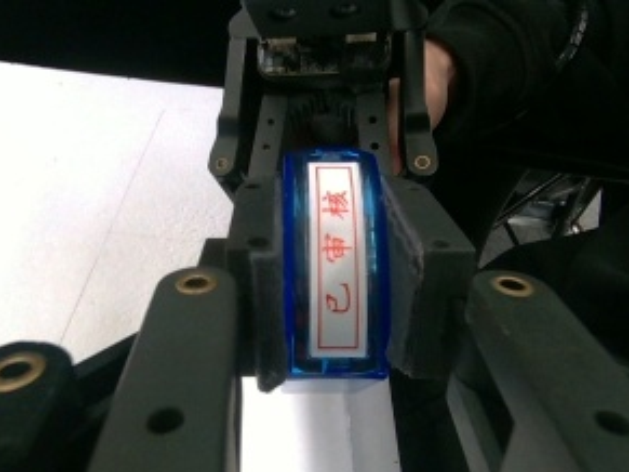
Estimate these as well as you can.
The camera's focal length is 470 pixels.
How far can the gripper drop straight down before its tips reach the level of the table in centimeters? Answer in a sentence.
To bring its tips level with the table, the hand must descend 17.6 centimetres.
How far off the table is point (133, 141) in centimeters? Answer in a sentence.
Relative to the table, the height of point (133, 141) is 0.0 centimetres.
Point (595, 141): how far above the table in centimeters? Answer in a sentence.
Measured up from the table, point (595, 141) is at 8.5 centimetres.
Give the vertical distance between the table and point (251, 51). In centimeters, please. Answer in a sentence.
Relative to the table, the height of point (251, 51) is 17.4 centimetres.
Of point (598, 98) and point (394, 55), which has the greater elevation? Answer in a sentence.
The one that's higher is point (394, 55).
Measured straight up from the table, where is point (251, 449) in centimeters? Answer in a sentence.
Measured up from the table, point (251, 449) is at 0.0 centimetres.
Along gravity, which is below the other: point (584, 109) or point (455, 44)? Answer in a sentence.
Of point (584, 109) and point (455, 44), point (584, 109) is lower.
